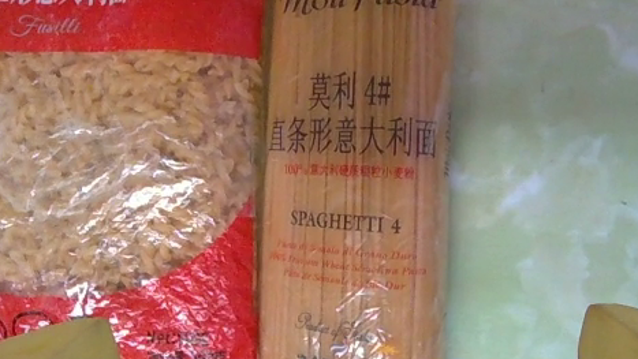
in gripper frame, up/down to the wide red bag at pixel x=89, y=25? Answer: up: 1.8 centimetres
If I wanted my jaws lined up with the wide red bag, how far would I slide sideways? Answer: left: 10.8 centimetres
would 20 centimetres of forward travel leave the gripper short of the wide red bag
Answer yes or no. Answer: no
